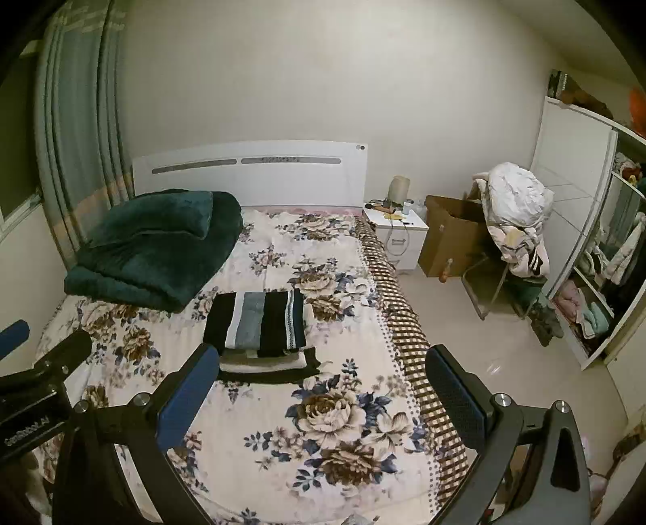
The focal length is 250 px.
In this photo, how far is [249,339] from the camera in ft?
1.98

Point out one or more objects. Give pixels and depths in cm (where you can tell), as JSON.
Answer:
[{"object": "open wardrobe", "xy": [598, 263]}, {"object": "white nightstand", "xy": [398, 232], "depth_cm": 162.2}, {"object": "cardboard box", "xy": [448, 238], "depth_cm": 166.9}]

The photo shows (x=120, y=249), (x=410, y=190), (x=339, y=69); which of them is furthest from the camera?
(x=410, y=190)

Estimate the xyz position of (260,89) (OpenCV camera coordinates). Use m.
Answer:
(-0.397, -1.184, 1.238)

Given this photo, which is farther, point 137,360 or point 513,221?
point 513,221

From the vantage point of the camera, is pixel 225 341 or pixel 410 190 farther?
pixel 410 190

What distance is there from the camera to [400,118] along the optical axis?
144.6cm

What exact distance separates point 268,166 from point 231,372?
1330mm

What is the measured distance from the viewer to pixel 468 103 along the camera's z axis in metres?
1.35

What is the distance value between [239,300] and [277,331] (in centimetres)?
17.9

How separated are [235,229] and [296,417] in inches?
38.95

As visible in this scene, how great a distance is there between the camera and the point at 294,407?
614 millimetres

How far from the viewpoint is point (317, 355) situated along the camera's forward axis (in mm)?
756

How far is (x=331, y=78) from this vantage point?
1246 millimetres

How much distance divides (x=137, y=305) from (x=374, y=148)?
1709mm

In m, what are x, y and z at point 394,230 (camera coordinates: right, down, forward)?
(0.487, -0.295, 1.608)

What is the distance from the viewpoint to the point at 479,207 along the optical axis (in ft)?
6.14

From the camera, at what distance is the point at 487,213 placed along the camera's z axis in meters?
1.38
